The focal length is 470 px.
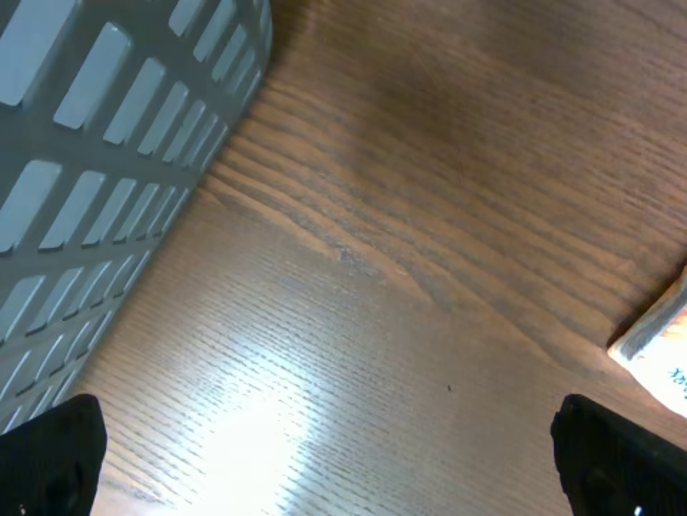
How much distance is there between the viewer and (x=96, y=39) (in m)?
0.111

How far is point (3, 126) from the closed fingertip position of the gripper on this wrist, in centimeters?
9.5

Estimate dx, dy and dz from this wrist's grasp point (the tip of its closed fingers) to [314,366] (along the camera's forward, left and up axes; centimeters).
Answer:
(18.1, 1.3, -3.0)

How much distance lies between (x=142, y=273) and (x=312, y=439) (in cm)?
14.4

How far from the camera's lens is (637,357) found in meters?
0.244

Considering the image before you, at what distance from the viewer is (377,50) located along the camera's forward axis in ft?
0.890

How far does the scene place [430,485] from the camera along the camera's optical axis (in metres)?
0.275

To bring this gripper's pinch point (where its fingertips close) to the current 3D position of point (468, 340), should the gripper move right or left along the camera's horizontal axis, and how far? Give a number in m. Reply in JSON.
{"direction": "right", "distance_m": 0.077}

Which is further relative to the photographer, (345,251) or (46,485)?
(345,251)

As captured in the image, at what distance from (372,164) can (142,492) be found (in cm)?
24.6

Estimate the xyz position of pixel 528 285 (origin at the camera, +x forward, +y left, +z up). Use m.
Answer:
(0.271, -0.106, -0.016)

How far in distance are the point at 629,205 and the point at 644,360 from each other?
8.6cm

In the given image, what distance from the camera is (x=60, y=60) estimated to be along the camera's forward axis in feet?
0.341

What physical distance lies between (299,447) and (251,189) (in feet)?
0.515

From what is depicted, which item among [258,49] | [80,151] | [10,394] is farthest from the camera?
[258,49]

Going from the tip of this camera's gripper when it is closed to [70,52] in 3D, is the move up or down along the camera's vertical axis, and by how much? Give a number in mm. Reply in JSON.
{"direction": "up", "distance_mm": 82}

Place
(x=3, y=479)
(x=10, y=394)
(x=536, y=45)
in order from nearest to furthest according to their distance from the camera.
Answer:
1. (x=3, y=479)
2. (x=10, y=394)
3. (x=536, y=45)

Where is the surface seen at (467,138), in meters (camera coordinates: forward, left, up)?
(0.270, -0.071, 0.069)

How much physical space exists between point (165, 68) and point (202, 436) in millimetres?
216

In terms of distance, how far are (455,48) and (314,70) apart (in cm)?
8.3

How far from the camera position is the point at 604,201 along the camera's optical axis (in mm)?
268

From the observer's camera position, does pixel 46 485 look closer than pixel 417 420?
Yes

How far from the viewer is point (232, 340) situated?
0.911ft

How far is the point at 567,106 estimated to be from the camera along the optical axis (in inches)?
10.55

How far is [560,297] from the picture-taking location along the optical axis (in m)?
0.270

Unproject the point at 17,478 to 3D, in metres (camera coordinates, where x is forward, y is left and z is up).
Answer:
(0.070, 0.051, -0.035)

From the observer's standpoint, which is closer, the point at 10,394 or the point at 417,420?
the point at 10,394
